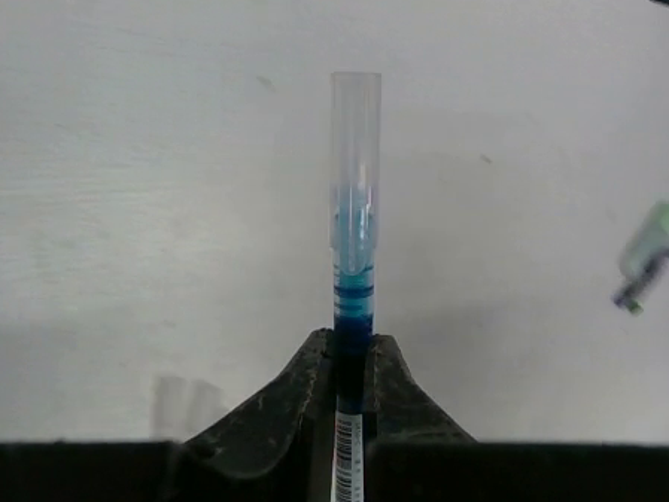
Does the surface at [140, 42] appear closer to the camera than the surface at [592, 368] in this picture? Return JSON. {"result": true}
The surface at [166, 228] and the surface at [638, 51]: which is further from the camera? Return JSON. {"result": "surface at [638, 51]"}
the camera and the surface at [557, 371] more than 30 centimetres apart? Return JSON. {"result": true}
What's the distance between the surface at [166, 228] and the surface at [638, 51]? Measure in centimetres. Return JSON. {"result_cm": 58}
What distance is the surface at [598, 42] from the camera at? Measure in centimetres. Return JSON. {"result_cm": 61}
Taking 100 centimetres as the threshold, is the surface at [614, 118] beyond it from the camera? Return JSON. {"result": false}
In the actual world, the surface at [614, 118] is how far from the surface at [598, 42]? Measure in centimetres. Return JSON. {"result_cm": 8}
